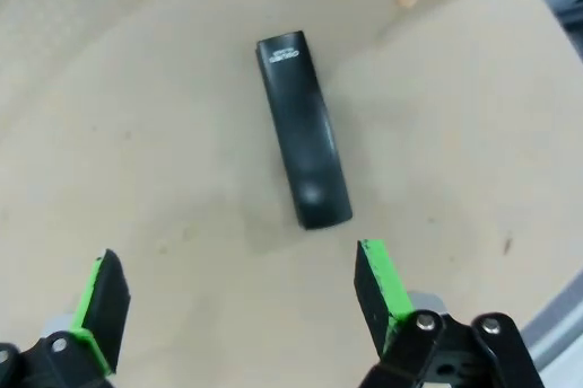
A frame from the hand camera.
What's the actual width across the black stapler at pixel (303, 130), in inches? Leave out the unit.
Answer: 1.1
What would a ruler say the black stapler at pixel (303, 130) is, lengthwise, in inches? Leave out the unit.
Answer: 4.2
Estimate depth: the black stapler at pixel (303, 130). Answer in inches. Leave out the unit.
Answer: 8.4
